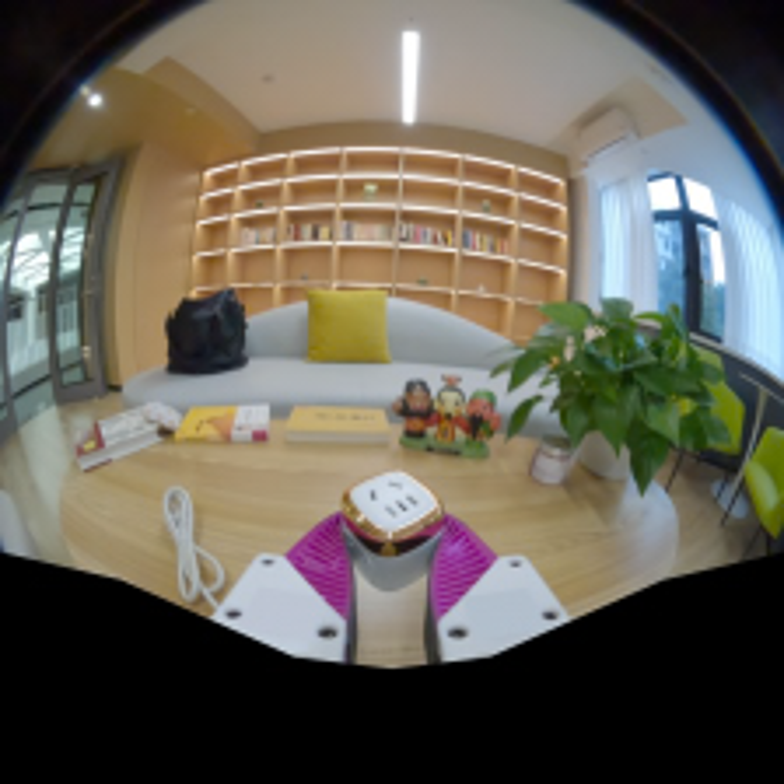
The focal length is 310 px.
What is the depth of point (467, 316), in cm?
290.9
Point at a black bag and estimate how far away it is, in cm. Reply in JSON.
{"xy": [204, 337], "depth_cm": 102.9}
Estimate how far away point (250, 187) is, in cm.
224.1
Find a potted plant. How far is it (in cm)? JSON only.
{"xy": [617, 376], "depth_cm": 36.8}
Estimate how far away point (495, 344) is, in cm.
156.9
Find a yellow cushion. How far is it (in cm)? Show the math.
Pixel: (341, 323)
Edges: (309, 327), (386, 327)
Size in pixels = 386 - 309 = 77 px
Physical size: about 36.7 cm
Depth = focal length * physical size / size in pixels = 310 * 36.7 / 77 = 147.8 cm
